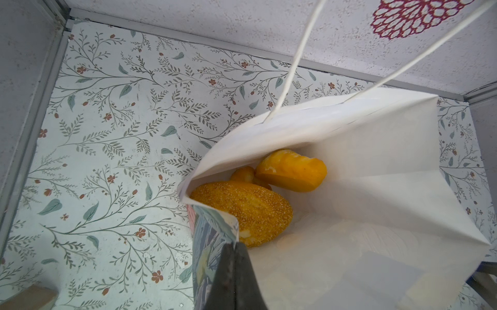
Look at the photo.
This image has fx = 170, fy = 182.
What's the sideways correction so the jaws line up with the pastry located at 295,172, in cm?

8.2 cm right

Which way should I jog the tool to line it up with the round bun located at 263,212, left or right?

right

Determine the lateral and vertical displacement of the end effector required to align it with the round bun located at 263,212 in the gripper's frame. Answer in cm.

4.0 cm right, 8.0 cm down

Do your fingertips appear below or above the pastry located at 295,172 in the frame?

below

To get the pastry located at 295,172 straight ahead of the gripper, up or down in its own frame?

down

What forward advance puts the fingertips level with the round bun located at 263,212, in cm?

11.0 cm

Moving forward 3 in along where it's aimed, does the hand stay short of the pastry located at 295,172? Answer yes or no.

yes

